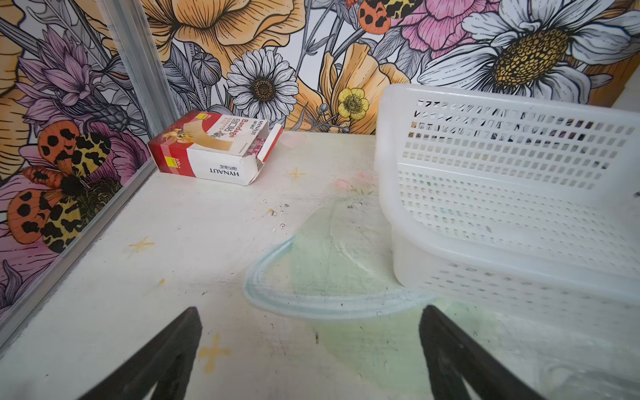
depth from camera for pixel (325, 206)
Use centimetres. 28.3cm
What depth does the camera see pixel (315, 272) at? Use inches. 8.6in
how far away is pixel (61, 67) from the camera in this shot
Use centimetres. 26.6cm
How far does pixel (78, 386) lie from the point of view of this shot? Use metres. 0.152m
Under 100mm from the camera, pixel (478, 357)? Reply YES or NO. YES
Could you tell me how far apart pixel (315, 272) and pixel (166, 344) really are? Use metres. 0.155m
